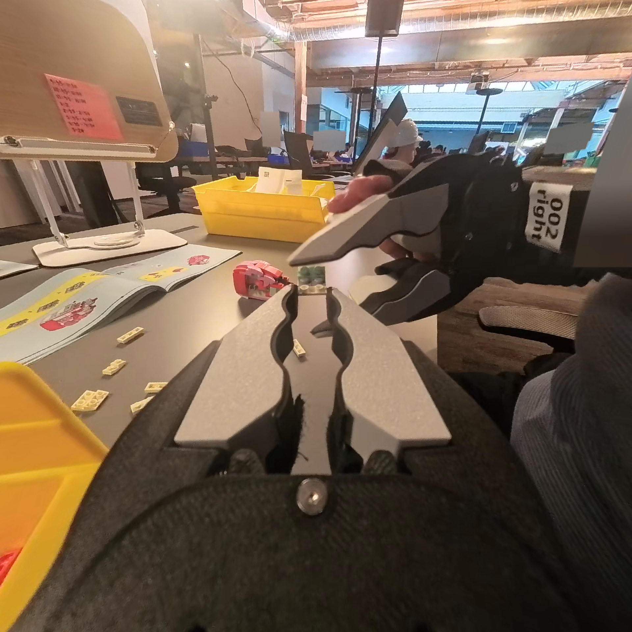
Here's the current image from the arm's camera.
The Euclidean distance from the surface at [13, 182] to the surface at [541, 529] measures 4.699 m.
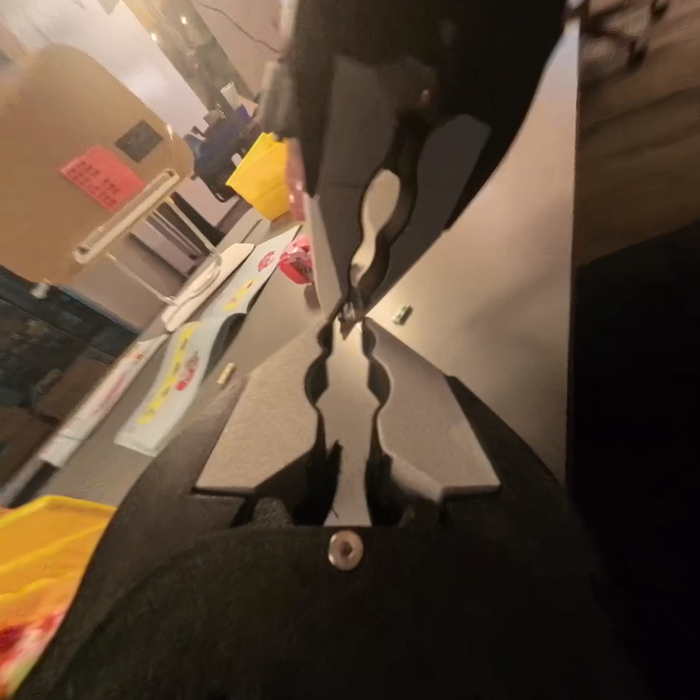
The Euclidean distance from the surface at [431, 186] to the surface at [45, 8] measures 6.274 m.
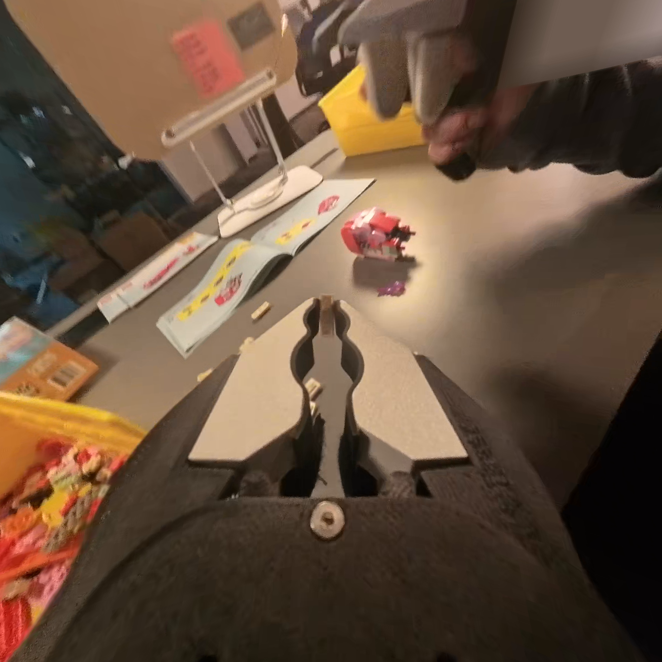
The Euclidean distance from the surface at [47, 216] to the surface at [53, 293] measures 1.248 m.
